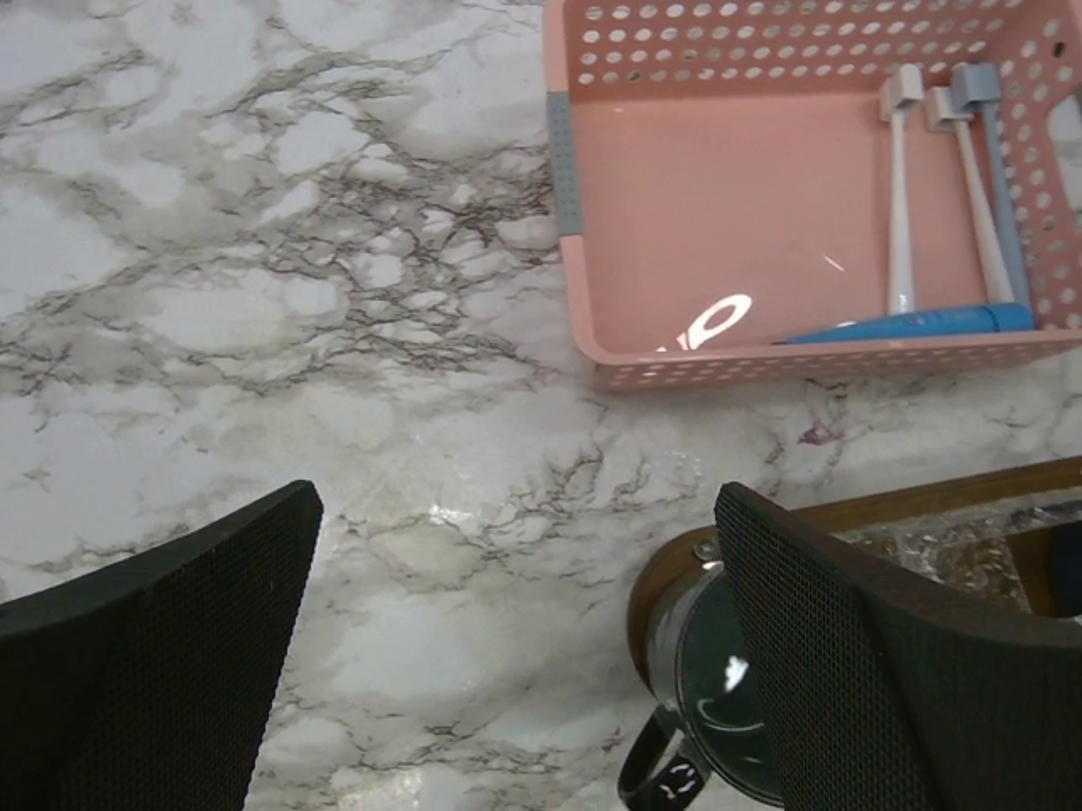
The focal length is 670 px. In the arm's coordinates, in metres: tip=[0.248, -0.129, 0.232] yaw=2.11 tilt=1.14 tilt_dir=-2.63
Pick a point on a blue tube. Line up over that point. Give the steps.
Blue tube: at (989, 316)
Spot straight below the gripper: (513, 554)
Error right in the picture ≈ 0.258 m
Error up in the picture ≈ 0.123 m
Picture right, in the arm's axes = (cos(yaw), sin(yaw)) = (cos(2.11), sin(2.11)) = (-0.513, 0.858)
Picture up, in the arm's axes = (-sin(yaw), cos(yaw)) = (-0.858, -0.513)
Move = error right * picture right + error up * picture up = 0.258 * (-0.513, 0.858) + 0.123 * (-0.858, -0.513) = (-0.238, 0.158) m
Goal = tip + move = (0.248, -0.129) + (-0.238, 0.158) = (0.010, 0.029) m
Length of the move = sqrt((-0.238)^2 + 0.158^2) = 0.286 m
Lined up already (within 0.02 m)? 0.286 >= 0.02, so no
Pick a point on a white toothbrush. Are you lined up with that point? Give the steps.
White toothbrush: at (903, 92)
Spot straight below the gripper: (513, 554)
Error right in the picture ≈ 0.234 m
Error up in the picture ≈ 0.272 m
Picture right, in the arm's axes = (cos(yaw), sin(yaw)) = (cos(2.11), sin(2.11)) = (-0.513, 0.858)
Picture up, in the arm's axes = (-sin(yaw), cos(yaw)) = (-0.858, -0.513)
Move = error right * picture right + error up * picture up = 0.234 * (-0.513, 0.858) + 0.272 * (-0.858, -0.513) = (-0.353, 0.061) m
Goal = tip + move = (0.248, -0.129) + (-0.353, 0.061) = (-0.105, -0.068) m
Length of the move = sqrt((-0.353)^2 + 0.061^2) = 0.358 m
Lined up (within 0.02 m)? 0.358 >= 0.02, so no
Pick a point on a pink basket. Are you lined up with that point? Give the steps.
Pink basket: at (722, 139)
Spot straight below the gripper: (513, 554)
Error right in the picture ≈ 0.131 m
Error up in the picture ≈ 0.257 m
Picture right, in the arm's axes = (cos(yaw), sin(yaw)) = (cos(2.11), sin(2.11)) = (-0.513, 0.858)
Picture up, in the arm's axes = (-sin(yaw), cos(yaw)) = (-0.858, -0.513)
Move = error right * picture right + error up * picture up = 0.131 * (-0.513, 0.858) + 0.257 * (-0.858, -0.513) = (-0.288, -0.019) m
Goal = tip + move = (0.248, -0.129) + (-0.288, -0.019) = (-0.040, -0.148) m
Length of the move = sqrt((-0.288)^2 + (-0.019)^2) = 0.289 m
Lined up (within 0.02 m)? 0.289 >= 0.02, so no
